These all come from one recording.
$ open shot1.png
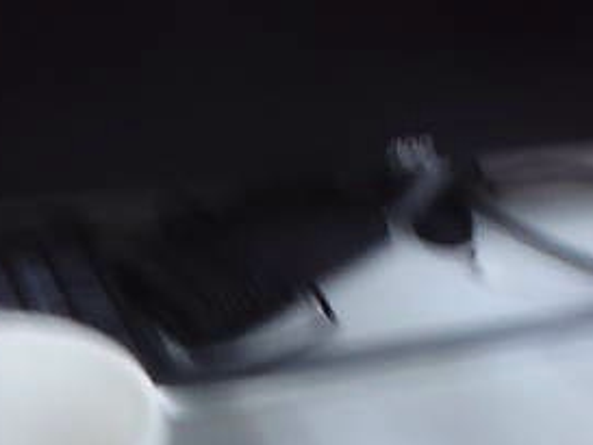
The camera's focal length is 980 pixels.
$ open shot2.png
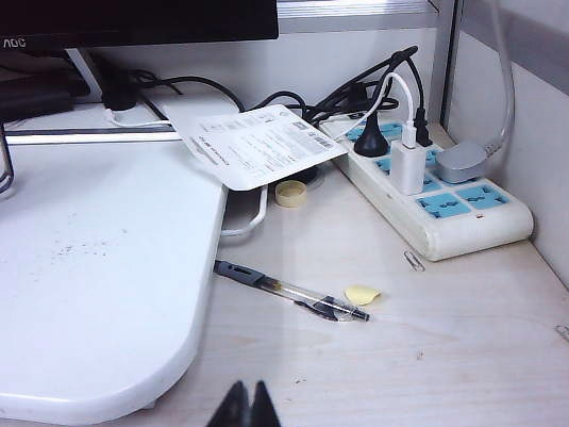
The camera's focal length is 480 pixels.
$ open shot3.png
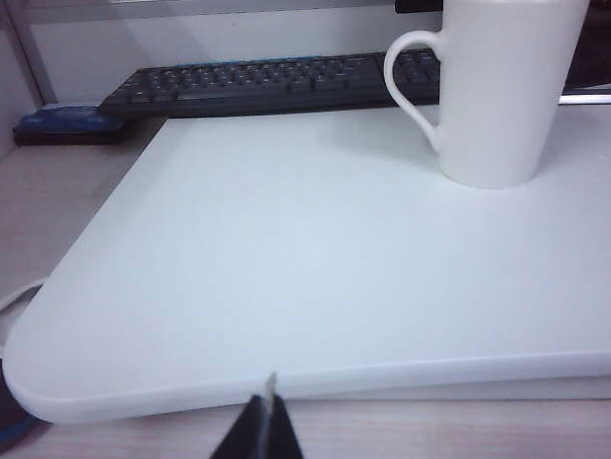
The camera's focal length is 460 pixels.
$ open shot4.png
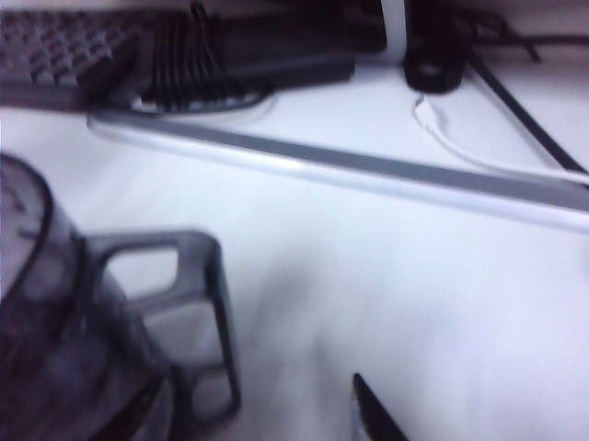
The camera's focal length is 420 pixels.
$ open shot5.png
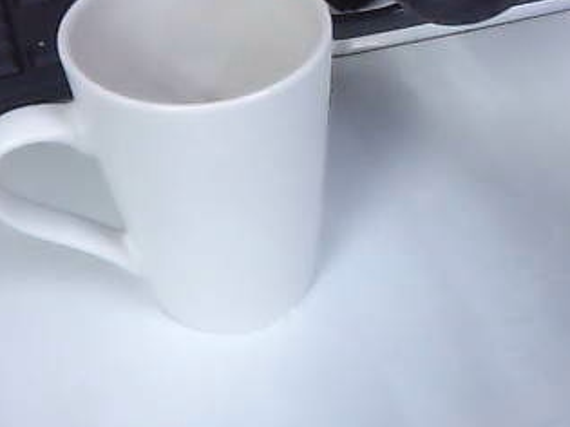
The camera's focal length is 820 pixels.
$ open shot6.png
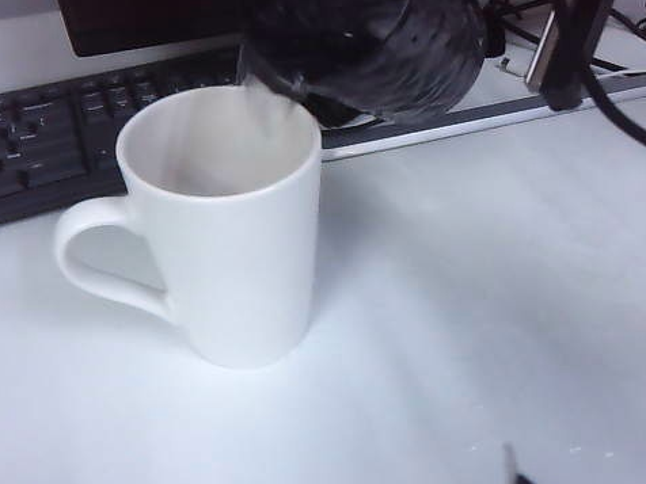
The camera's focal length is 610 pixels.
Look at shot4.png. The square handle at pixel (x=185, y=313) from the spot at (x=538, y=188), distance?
170mm
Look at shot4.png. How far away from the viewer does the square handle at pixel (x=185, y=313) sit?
176mm
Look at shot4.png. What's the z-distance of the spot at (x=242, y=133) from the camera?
254mm
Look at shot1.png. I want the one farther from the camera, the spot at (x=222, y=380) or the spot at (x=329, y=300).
The spot at (x=329, y=300)
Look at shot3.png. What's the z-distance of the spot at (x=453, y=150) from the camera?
329mm
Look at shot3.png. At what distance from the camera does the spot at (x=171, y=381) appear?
212mm
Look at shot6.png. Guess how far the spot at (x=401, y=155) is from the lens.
460mm
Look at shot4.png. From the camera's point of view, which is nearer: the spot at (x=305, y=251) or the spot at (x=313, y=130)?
The spot at (x=305, y=251)
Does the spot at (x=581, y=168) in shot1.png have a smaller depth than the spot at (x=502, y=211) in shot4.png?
No
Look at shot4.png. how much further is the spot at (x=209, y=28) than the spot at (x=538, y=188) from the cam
94mm
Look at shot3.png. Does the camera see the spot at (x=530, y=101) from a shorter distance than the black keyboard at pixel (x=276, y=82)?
Yes
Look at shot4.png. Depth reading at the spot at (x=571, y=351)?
150mm
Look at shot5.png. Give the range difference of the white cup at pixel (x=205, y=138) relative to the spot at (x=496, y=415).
-57mm
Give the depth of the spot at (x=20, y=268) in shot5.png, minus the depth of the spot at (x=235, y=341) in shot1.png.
-113mm
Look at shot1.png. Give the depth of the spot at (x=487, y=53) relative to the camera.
455mm
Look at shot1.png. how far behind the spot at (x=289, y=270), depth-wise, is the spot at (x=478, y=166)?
126mm
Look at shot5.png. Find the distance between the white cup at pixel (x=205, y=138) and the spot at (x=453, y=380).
140mm
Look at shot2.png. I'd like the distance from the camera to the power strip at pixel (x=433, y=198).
416mm
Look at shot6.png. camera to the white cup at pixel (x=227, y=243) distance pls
252mm
